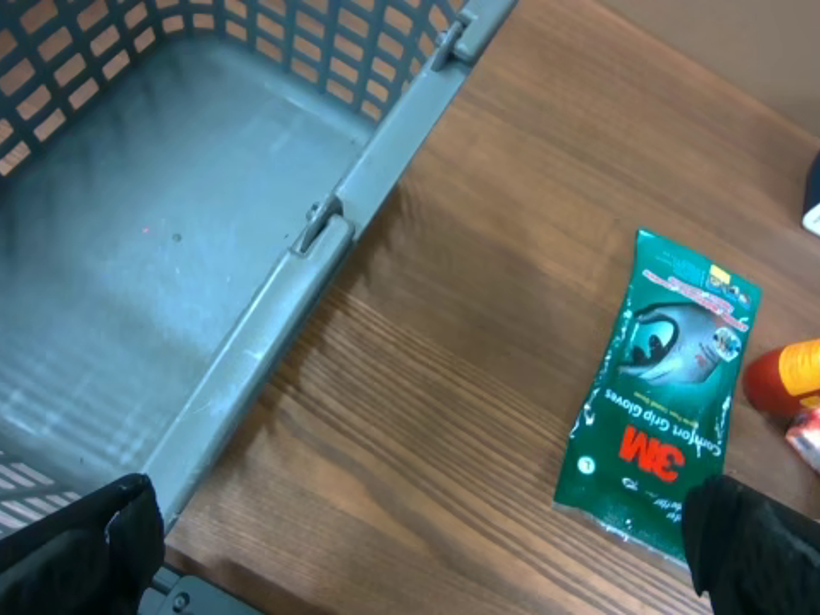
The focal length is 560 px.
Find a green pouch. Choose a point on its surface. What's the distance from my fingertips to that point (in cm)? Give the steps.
Where the fingertips would meet: pixel (425, 505), depth: about 9.5 cm
Green pouch: pixel (651, 429), depth: about 47.3 cm
Ahead = object depth - fingertip depth = 47.3 - 9.5 = 37.8 cm
Right of the fingertips: about 19.0 cm
Down from the fingertips: about 7.0 cm
Total distance = sqrt(ahead^2 + right^2 + down^2) = sqrt(37.8^2 + 19.0^2 + 7.0^2) = 42.9 cm
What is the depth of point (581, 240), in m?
0.548
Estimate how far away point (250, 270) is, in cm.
42.7
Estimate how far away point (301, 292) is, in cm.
16.3
